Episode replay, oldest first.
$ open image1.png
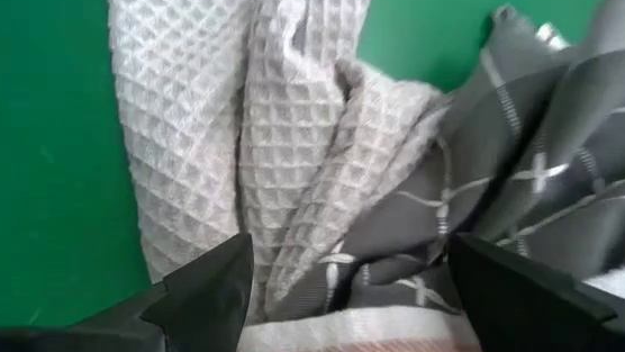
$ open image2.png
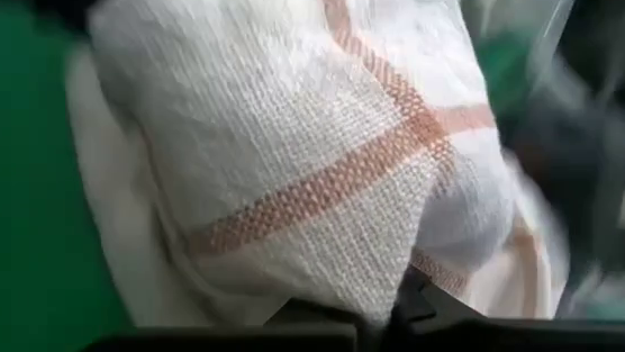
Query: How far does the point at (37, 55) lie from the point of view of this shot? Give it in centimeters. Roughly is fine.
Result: Approx. 30 cm.
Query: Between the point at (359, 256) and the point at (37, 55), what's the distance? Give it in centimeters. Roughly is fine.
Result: Approx. 35 cm.
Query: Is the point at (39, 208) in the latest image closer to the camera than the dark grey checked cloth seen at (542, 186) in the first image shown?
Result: No.
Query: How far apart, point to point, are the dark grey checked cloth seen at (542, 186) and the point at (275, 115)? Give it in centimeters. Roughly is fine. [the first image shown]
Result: Approx. 9 cm.
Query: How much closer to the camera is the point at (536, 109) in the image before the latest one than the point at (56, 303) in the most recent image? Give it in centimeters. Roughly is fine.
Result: 11 cm.
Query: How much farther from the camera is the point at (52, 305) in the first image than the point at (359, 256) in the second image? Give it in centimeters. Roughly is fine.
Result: 7 cm.
